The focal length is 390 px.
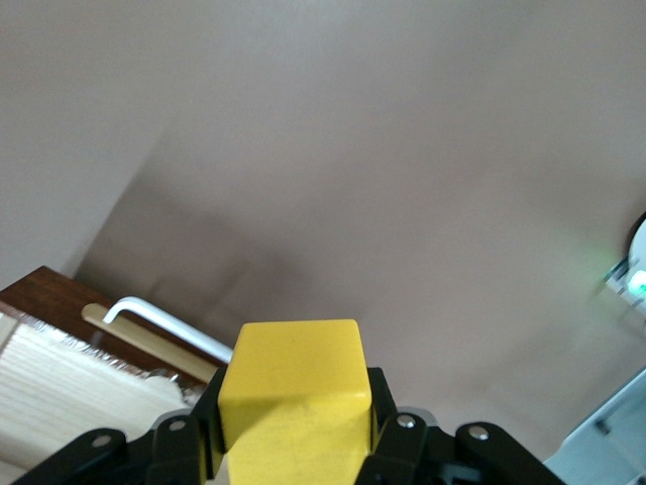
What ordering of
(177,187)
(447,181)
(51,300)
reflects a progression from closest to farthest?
(51,300) → (177,187) → (447,181)

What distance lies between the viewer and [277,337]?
159 millimetres

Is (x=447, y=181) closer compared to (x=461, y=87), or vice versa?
(x=461, y=87)

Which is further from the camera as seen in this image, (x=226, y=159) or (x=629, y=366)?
(x=629, y=366)

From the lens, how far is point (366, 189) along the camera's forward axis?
1.616 feet

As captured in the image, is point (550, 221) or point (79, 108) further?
point (550, 221)

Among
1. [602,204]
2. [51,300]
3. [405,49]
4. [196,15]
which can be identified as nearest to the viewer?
[51,300]

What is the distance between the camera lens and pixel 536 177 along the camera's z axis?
1.670 feet

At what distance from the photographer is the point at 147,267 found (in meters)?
0.501

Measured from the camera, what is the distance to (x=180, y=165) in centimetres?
45.9

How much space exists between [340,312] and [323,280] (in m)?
0.058

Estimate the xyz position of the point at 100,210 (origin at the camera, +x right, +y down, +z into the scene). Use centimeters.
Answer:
(-27.2, -4.0, 46.9)

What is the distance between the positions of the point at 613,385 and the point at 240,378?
2.500 feet

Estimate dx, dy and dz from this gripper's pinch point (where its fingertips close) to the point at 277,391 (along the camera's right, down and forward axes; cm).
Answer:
(-0.5, -1.1, -3.5)

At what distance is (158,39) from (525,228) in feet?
1.665

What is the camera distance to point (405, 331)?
1.891 ft

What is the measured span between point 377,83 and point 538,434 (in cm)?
65.6

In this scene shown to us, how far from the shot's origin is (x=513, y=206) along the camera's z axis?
52.1 cm

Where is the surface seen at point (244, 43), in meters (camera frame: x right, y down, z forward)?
(-0.087, -0.217, 0.420)

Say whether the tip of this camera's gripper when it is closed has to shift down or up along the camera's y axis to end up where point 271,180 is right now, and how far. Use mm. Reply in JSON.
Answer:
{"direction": "up", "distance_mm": 137}

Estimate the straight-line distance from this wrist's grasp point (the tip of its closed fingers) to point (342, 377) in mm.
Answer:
38

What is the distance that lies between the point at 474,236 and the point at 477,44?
0.777 feet

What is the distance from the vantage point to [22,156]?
1.439ft

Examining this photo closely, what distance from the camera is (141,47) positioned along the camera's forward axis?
0.412m

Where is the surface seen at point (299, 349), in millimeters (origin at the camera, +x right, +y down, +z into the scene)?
(-10, 41, 151)

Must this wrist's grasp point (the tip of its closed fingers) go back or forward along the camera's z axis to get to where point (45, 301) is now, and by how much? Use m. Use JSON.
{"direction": "forward", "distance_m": 0.183}

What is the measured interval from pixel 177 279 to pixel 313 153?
24.2 cm
